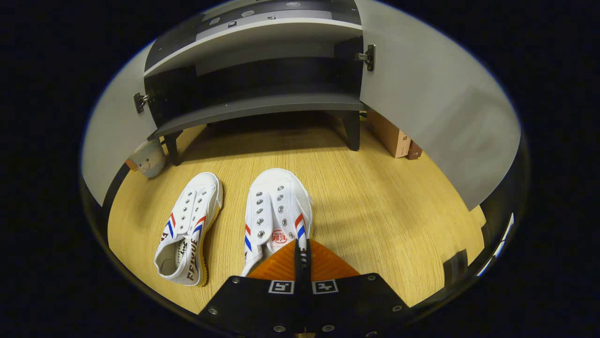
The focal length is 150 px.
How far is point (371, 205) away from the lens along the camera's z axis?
219 millimetres

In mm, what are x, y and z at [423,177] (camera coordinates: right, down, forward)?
(281, 13, 256)

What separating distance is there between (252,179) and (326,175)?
0.14 metres

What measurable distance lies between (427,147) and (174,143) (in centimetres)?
51.7

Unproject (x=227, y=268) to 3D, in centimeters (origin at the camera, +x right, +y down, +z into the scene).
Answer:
(-10.1, 14.9, 14.6)

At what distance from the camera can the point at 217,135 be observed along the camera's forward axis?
41.7 cm

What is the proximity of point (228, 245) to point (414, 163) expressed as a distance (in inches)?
16.76

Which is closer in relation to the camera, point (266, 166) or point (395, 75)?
point (395, 75)

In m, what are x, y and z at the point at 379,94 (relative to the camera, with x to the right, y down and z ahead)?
(0.131, -0.147, 0.189)

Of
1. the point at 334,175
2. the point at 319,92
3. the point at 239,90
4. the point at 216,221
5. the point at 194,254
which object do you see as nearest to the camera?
the point at 194,254

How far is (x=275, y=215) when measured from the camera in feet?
0.53

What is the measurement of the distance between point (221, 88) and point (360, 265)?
662mm

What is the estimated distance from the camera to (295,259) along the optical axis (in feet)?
0.32

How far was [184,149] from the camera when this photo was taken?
0.38 meters

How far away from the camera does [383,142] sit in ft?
1.13

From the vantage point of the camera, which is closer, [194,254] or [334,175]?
[194,254]

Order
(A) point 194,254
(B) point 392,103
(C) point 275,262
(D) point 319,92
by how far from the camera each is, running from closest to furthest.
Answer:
1. (C) point 275,262
2. (A) point 194,254
3. (B) point 392,103
4. (D) point 319,92

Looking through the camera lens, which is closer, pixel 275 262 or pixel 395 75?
pixel 275 262

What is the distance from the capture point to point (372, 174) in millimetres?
268

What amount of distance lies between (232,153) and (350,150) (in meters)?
0.28

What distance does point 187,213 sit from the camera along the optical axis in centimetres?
17.2

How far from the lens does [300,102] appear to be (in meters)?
0.26

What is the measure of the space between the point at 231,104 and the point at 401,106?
32.8cm
